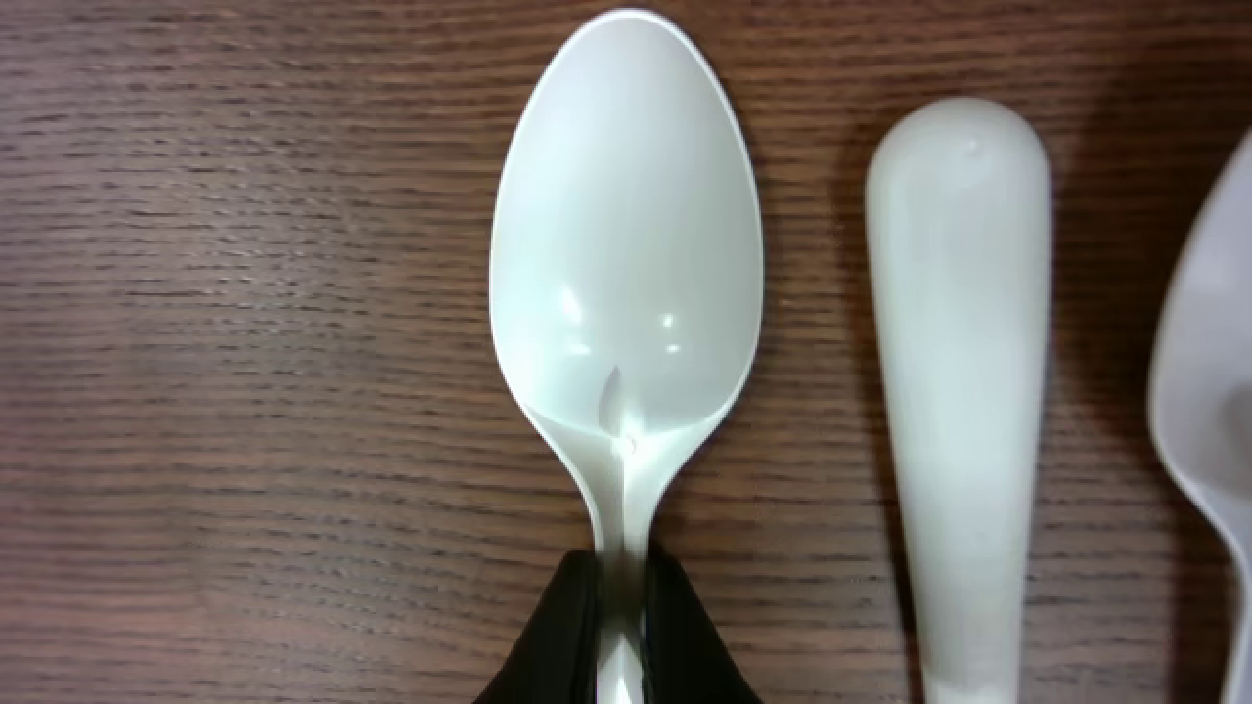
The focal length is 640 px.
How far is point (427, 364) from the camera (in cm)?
9.3
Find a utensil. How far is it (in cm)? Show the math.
Pixel: (628, 266)
Edge pixels: (497, 355), (752, 355)
Size in pixels = 752 − 497 = 255 px
Physical size ≈ 3.5 cm
Distance from the camera = focal length × physical size ÷ size in pixels = 640 × 3.5 ÷ 255 = 8.8 cm
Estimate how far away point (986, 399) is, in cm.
8.4
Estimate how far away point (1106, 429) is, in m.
0.089
